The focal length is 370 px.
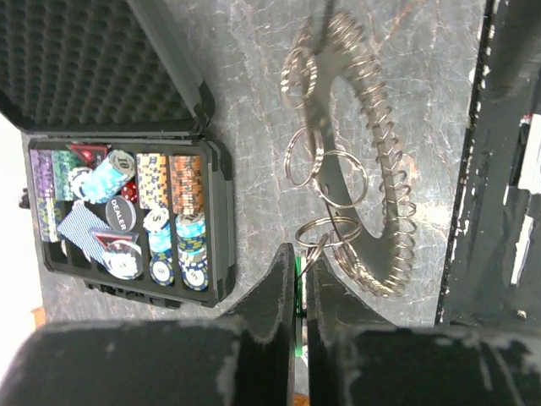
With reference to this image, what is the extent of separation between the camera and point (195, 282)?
47.6 cm

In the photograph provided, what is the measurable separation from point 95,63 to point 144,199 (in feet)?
0.528

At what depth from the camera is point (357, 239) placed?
415 millimetres

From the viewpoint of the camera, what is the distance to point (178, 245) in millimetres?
458

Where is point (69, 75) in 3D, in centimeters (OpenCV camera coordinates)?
(-23.9, -15.3, 46.1)

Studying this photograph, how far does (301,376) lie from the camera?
0.099 meters

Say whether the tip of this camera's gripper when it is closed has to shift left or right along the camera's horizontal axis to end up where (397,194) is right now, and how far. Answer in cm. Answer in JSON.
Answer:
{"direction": "right", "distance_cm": 12.5}

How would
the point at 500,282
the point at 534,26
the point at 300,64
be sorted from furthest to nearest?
the point at 300,64 → the point at 500,282 → the point at 534,26

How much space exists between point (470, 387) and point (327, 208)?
401 millimetres

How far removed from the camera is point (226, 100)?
0.461m

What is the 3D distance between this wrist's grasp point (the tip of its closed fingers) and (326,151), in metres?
0.279

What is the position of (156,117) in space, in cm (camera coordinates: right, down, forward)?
(-13.6, -10.3, 45.5)

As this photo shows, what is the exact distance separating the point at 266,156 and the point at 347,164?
0.104 metres

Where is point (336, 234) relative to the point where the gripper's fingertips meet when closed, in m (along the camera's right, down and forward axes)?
(0.065, 0.018, 0.278)

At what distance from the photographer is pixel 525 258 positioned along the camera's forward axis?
0.333m

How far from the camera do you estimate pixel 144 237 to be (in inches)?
19.53

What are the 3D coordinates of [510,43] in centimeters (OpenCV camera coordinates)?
(7.3, -4.9, 10.5)

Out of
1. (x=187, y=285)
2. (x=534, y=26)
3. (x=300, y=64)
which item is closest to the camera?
(x=534, y=26)

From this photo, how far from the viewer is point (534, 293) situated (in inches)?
13.24

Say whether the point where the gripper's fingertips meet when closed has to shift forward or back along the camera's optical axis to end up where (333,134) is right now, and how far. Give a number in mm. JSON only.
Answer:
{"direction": "forward", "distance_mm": 255}

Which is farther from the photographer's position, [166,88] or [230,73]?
[230,73]

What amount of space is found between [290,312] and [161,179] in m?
0.403

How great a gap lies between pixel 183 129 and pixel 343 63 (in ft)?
0.639

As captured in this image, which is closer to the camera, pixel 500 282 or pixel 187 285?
pixel 500 282

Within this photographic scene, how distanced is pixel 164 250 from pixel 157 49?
246mm

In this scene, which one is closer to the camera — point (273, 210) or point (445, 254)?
point (445, 254)

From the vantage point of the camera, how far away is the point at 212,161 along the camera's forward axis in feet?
1.412
